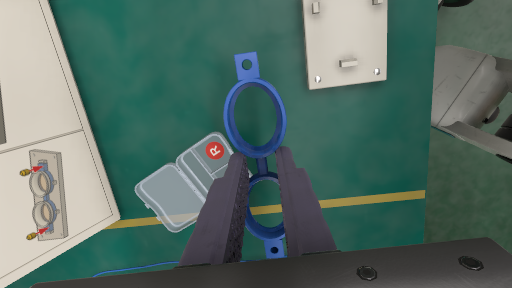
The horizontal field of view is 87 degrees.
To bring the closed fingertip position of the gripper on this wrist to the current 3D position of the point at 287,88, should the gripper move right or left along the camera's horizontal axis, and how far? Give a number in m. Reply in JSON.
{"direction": "right", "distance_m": 0.026}

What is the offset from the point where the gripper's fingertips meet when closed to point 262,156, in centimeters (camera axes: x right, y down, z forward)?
(0.0, -0.6, -0.9)

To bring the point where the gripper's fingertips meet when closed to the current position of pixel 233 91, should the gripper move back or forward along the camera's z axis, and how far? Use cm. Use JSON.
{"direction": "back", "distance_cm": 2.3}

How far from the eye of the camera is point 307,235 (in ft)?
0.32

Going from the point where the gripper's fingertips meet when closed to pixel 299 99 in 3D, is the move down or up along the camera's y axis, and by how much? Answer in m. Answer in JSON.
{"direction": "up", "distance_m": 0.060}

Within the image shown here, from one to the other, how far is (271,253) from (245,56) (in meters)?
0.15

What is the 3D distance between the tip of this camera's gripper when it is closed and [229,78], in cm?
10.5

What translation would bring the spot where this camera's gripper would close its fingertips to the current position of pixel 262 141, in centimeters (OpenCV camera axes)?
(0.2, -1.8, 7.9)

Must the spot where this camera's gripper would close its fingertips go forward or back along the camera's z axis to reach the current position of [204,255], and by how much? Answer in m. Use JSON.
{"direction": "back", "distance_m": 0.111}

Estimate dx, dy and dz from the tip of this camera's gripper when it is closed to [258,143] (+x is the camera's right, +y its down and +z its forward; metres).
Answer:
(-0.002, -0.016, 0.080)

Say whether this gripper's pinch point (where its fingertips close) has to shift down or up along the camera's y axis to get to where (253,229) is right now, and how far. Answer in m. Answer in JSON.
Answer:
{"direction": "down", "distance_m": 0.053}

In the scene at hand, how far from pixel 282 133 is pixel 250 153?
0.090 feet

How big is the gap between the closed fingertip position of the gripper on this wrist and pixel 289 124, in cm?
8.6

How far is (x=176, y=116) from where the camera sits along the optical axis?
0.28m

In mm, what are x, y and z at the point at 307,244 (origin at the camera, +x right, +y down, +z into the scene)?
(18, 35, 94)

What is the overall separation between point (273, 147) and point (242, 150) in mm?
23

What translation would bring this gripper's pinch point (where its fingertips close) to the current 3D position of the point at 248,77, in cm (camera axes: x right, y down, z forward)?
(-1.0, -6.0, -2.6)

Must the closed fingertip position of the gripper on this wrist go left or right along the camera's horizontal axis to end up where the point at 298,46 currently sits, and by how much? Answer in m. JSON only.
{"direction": "right", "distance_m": 0.035}

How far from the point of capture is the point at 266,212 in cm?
31.3

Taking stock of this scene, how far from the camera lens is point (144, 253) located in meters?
0.34
